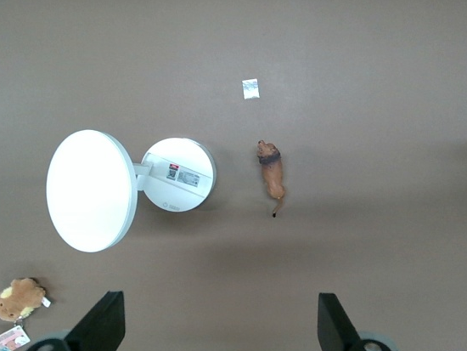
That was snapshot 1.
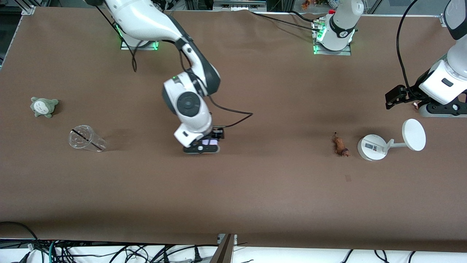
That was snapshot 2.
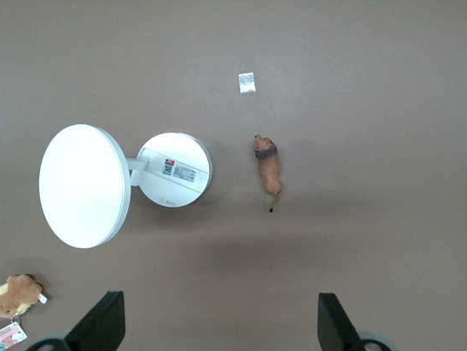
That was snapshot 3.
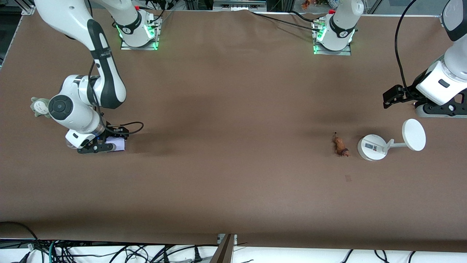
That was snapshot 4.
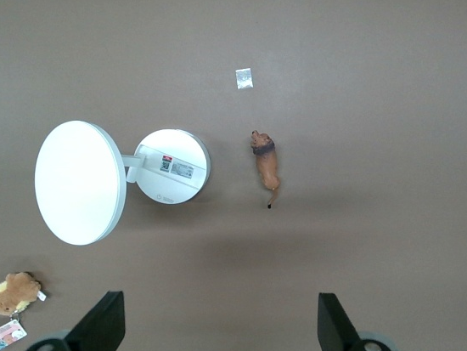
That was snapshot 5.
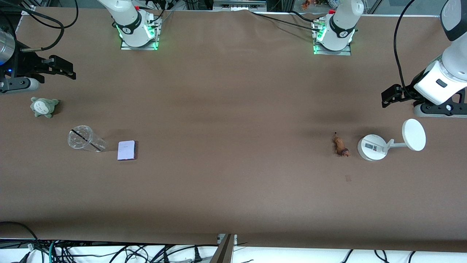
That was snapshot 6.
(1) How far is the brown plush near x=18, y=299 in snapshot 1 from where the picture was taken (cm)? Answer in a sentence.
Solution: The brown plush near x=18, y=299 in snapshot 1 sits about 56.9 centimeters away.
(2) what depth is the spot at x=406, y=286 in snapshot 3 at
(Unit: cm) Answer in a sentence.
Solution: The spot at x=406, y=286 in snapshot 3 sits about 54.1 centimeters away.
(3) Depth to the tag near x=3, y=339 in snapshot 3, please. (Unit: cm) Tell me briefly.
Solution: 60.7 centimeters from the camera.
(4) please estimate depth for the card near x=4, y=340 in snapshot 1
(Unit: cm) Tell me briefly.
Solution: Maybe 60.7 centimeters.
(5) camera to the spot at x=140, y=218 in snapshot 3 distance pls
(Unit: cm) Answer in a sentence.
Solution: Its depth is about 56.4 centimeters.
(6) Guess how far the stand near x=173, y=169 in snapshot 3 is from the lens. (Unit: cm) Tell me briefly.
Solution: Close to 52.3 centimeters.
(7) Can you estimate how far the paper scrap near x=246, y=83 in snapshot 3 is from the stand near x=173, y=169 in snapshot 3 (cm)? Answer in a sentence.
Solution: They're about 18.0 centimeters apart.
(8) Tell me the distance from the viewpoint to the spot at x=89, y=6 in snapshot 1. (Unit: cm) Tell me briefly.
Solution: 53.6 centimeters.
